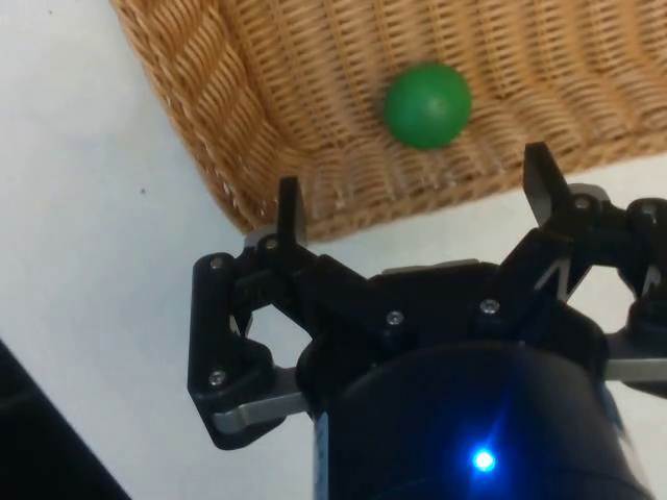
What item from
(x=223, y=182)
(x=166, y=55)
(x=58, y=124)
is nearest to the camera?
(x=166, y=55)

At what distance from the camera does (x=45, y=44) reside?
1.142 feet

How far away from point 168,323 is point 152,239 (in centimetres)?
7.8

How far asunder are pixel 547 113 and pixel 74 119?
0.267 meters

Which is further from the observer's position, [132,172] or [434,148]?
[132,172]

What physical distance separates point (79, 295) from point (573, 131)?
347 mm

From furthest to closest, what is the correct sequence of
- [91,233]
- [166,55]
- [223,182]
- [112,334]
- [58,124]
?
[112,334]
[91,233]
[58,124]
[223,182]
[166,55]

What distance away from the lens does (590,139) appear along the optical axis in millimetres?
311

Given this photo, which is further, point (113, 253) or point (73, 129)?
point (113, 253)

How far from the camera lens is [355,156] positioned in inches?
14.12

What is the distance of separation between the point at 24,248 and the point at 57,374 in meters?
0.128

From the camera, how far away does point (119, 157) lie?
15.37 inches

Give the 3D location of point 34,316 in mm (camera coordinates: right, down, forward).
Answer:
(-223, 41, 475)

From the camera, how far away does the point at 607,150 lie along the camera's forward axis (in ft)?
1.003

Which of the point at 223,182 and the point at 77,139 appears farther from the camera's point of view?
the point at 77,139

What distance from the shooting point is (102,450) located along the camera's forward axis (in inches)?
22.68

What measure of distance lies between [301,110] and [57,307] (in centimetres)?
24.9

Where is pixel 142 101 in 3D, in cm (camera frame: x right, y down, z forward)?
(-11.1, -9.2, 36.7)

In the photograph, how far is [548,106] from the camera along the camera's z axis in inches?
13.01

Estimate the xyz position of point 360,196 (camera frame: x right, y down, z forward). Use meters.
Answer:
(0.013, -0.035, 0.340)

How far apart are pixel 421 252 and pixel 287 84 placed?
0.488 feet

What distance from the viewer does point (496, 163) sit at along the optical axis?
1.056ft

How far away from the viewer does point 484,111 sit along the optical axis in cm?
34.2
